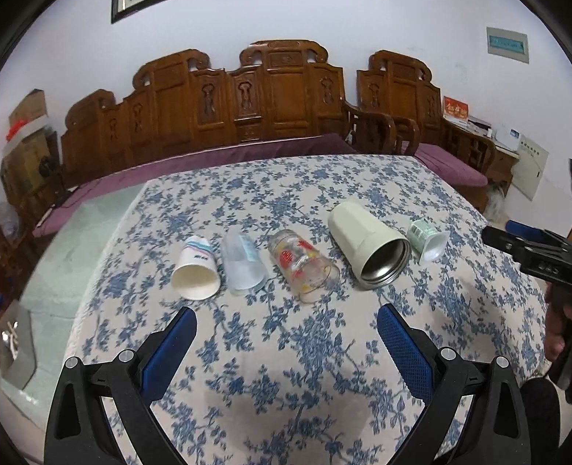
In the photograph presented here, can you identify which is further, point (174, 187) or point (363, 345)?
point (174, 187)

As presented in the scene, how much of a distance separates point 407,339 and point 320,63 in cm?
146.1

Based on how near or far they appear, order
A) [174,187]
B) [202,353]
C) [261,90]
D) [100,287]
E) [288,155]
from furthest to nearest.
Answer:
[261,90], [288,155], [174,187], [100,287], [202,353]

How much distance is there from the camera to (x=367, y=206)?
1.568 feet

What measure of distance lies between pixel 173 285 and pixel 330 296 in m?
0.22

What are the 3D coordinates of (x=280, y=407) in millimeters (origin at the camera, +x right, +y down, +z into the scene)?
(-6, 189, 190)

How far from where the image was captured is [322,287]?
31.2 cm

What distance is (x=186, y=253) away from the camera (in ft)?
0.96

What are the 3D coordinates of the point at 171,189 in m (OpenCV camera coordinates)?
(-0.329, -0.125, 0.582)

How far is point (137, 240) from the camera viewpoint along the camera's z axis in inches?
16.46

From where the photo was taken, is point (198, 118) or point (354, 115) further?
point (198, 118)

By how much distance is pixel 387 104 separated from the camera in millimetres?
1205

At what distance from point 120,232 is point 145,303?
26.1 cm

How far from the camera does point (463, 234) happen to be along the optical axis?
39.5 cm

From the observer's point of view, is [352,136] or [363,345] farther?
[352,136]

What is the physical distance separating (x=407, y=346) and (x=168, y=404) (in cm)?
26.9

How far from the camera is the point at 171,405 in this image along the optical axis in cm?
18.1

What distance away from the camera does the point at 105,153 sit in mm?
1113

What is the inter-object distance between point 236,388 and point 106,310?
26.6 centimetres

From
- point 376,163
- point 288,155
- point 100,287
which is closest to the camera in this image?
point 100,287

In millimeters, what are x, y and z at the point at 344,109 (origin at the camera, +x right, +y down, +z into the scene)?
(344, -731, 1158)

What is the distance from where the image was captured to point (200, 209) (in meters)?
0.49

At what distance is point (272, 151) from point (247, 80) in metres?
0.51
